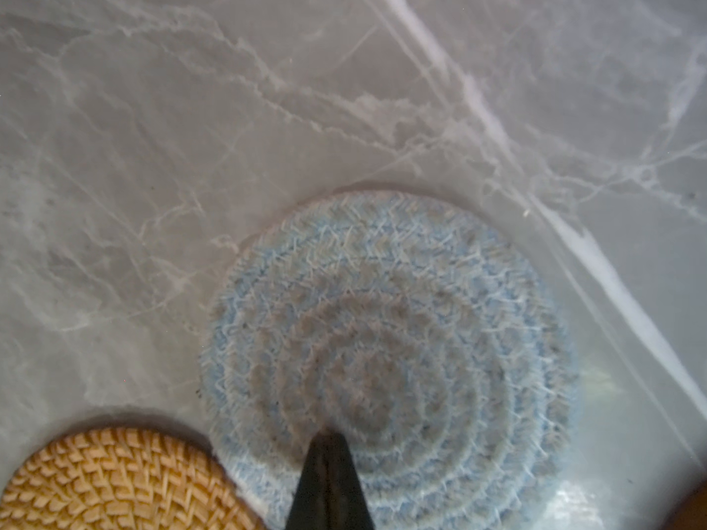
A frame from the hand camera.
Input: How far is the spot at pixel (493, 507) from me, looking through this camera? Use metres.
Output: 0.095
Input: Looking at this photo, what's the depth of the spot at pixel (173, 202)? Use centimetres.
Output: 9.5
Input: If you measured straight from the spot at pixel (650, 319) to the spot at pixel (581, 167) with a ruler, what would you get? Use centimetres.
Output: 4.2
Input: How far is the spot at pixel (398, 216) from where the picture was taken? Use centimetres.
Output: 8.8
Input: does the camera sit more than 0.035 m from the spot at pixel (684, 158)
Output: Yes
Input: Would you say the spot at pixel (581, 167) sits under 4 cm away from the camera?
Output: No
